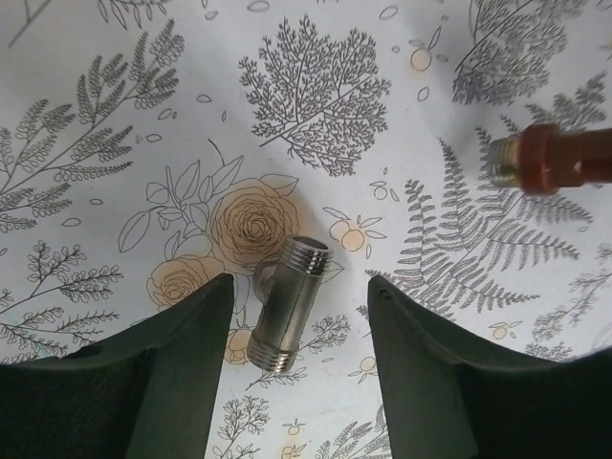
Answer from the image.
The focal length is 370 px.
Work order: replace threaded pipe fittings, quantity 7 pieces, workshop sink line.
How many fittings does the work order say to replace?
The work order says to replace 7 pieces.
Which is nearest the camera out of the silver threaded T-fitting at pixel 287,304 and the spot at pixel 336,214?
silver threaded T-fitting at pixel 287,304
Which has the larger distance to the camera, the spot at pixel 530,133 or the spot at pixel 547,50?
spot at pixel 547,50
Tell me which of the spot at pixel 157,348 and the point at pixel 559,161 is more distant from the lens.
point at pixel 559,161
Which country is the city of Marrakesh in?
Morocco
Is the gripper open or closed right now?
It's open
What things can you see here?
Silver threaded pipe fitting, reddish-brown object with a threaded end, botanical-print surface, black gripper fingers
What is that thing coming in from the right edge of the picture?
It's a shiny reddish-brown tube-like object with a brass-coloured threaded end.
